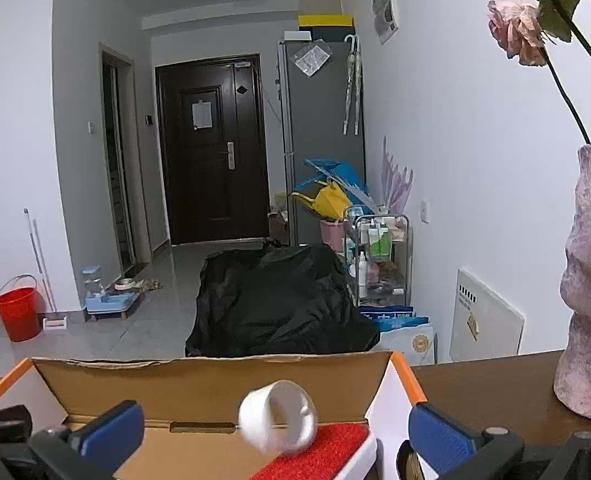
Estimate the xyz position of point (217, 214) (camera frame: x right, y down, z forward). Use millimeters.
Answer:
(-868, -295, 4511)

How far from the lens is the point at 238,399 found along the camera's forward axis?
307 mm

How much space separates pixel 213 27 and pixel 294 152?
2.383 meters

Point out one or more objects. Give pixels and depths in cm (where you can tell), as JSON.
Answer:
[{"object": "white lint brush", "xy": [312, 469], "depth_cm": 20.1}, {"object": "cardboard box", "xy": [216, 387], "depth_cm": 30.5}, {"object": "worktop", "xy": [496, 394], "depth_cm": 33.7}, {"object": "small white cup", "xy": [277, 423]}]

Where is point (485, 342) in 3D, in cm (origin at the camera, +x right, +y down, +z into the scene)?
(54.5, 27.3, 104.6)

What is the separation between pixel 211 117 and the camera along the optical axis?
168.84 inches

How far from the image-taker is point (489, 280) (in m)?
1.067

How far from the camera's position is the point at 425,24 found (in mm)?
1369

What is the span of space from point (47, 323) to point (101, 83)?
196.2 cm

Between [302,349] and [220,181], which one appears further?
[220,181]

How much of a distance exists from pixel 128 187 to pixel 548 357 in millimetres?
3749

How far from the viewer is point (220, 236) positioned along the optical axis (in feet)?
14.957

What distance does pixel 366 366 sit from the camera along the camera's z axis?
11.84 inches

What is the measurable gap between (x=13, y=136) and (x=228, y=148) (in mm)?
2502

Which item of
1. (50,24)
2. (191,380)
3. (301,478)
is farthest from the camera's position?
(50,24)

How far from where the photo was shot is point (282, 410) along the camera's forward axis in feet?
0.781

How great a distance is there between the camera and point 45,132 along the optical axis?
2162mm

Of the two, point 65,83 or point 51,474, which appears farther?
point 65,83
